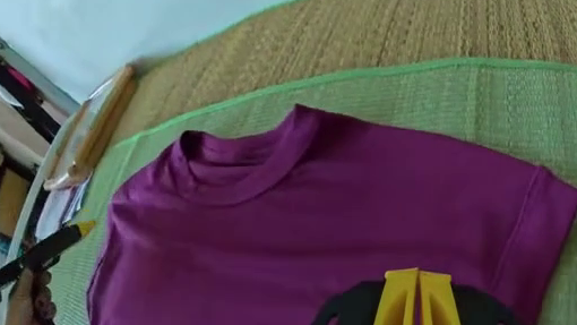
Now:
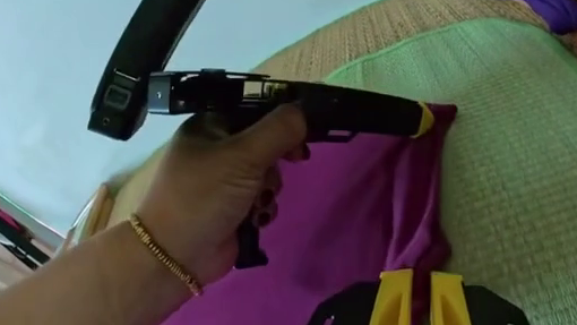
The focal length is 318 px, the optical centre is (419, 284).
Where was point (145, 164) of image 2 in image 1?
[180, 54]
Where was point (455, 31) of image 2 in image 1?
out of view
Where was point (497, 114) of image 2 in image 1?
out of view
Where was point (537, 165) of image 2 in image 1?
out of view
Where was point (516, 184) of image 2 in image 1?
out of view
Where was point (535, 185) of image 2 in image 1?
out of view
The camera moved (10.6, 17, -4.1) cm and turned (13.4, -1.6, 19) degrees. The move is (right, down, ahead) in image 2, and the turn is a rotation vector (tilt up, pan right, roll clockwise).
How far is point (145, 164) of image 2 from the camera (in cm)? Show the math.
Same point in image 1: (180, 54)
Lens distortion: too large to triangulate
Estimated depth ~ 84.6 cm
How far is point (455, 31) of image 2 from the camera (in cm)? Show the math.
Same point in image 1: out of view, so can't triangulate
Estimated depth ~ 43.0 cm
